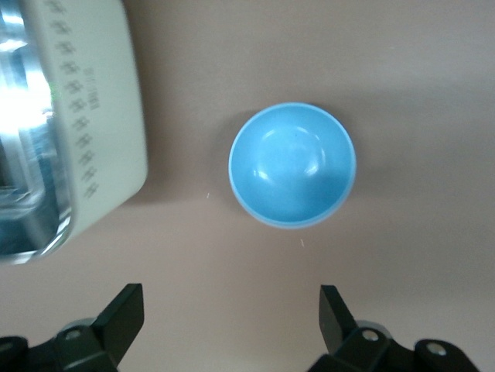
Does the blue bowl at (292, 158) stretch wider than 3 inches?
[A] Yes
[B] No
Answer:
[A] Yes
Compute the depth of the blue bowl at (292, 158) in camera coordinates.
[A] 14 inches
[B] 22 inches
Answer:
[A] 14 inches
